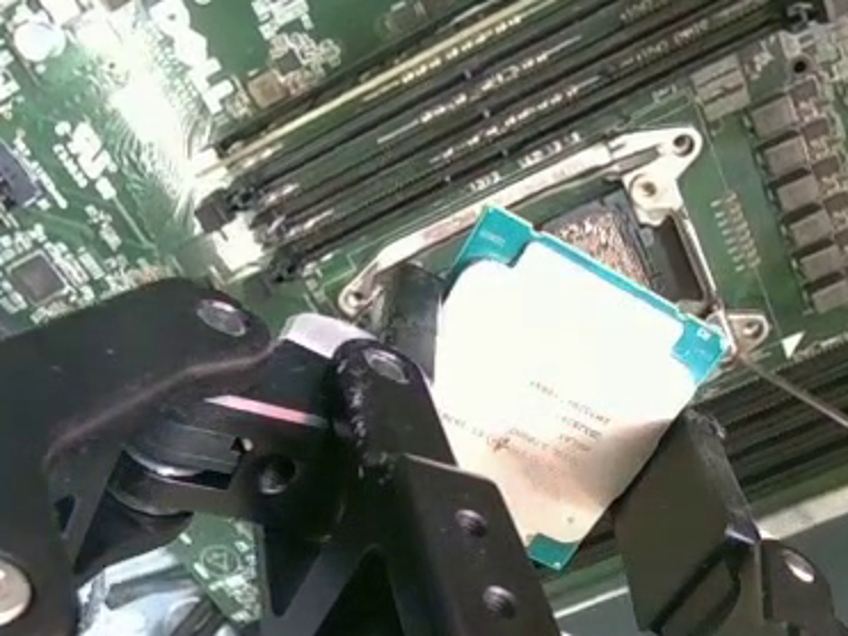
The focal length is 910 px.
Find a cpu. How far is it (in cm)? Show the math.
Location: (579, 403)
Opposite edges: (444, 298), (646, 459)
Size in the image = √((646 − 444)² + (459 − 298)²) = 258 px
Actual size ≈ 4.3 cm
Distance = focal length × actual size ÷ size in the image = 910 × 4.3 ÷ 258 = 15.2 cm
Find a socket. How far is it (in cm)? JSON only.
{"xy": [616, 234], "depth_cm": 23.7}
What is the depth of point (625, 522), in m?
0.15
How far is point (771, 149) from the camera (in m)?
0.22
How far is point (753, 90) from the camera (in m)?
0.22
